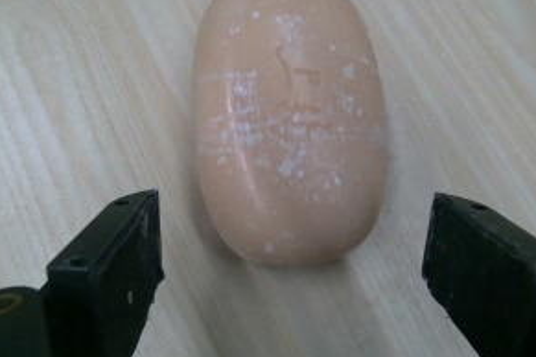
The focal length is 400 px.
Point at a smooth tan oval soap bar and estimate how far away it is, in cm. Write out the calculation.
Pixel: (290, 103)
Endpoints: (195, 122), (384, 114)
Size in pixels = √((384 − 195)² + (122 − 114)²) = 189 px
Real size ≈ 5.6 cm
Distance from the camera = focal length × real size / size in pixels = 400 × 5.6 / 189 = 11.9 cm
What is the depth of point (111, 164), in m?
0.133
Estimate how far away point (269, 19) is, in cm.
11.7
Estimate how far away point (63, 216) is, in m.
0.129
